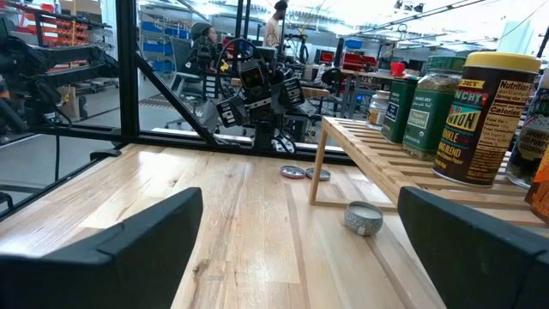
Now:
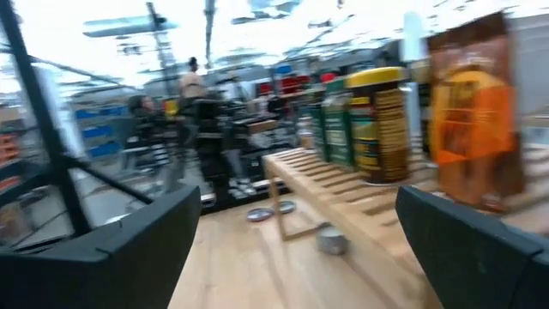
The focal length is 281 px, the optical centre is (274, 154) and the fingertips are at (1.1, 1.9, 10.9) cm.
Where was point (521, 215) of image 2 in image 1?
out of view
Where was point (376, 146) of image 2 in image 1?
[470, 138]
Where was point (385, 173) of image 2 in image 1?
[468, 171]
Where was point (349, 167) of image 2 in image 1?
[420, 153]
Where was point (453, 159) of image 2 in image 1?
out of view
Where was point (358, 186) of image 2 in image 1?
[428, 174]
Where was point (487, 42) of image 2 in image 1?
out of view
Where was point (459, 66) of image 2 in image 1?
out of view
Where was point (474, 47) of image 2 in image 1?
out of view
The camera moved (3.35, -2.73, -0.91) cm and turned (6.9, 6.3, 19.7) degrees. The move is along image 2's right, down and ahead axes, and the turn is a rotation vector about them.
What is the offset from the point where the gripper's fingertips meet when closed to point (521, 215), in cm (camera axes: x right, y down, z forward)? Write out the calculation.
Same point in image 1: out of view, so can't triangulate
Depth by eye ≈ 17.6 cm
Right of the camera ≈ 15.7 cm
Down from the camera ≈ 3.8 cm
Offset = (right, down, depth) - fingertips = (15.7, 3.8, 17.6) - (1.1, 1.9, 10.9) = (14.6, 1.9, 6.7) cm
Between the fingers? no
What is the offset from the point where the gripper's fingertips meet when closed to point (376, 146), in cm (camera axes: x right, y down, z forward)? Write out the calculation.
Same point in image 1: (470, 138)
Lens distortion: small
Corrected for the turn = (470, 138) rotated by (-6.9, -6.3, -19.7) degrees = (416, 116)
Disparity in x = 416 - 376 = 40 px
Pixels from centre = 416 - 274 = 142 px
Depth = (focal length × move right - pixels from centre × move ahead) / disparity = (281 × 3.35 - 142 × (-0.91)) / 40 = (941.35 - (-129.22)) / 40 = 1070.57 / 40 = 26.8 cm
Right of the camera = (x - centre x) × depth / focal length = (376 - 274) × 26.8 / 281 = 9.7 cm
Down from the camera = (y - centre y) × depth / focal length = (146 - 154) × 26.8 / 281 = -0.8 cm
Offset = (right, down, depth) - fingertips = (9.7, -0.8, 26.8) - (1.1, 1.9, 10.9) = (8.6, -2.7, 15.9) cm
Between the fingers? no
